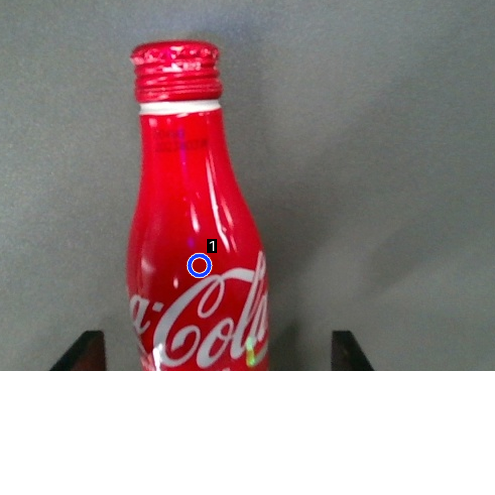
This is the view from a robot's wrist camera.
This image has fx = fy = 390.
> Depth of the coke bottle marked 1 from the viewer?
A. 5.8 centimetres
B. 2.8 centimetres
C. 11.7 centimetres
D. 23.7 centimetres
C.
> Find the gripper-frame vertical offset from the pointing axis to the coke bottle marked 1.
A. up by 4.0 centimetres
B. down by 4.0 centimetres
A.
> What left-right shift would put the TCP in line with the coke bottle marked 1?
Left by 0.2 centimetres
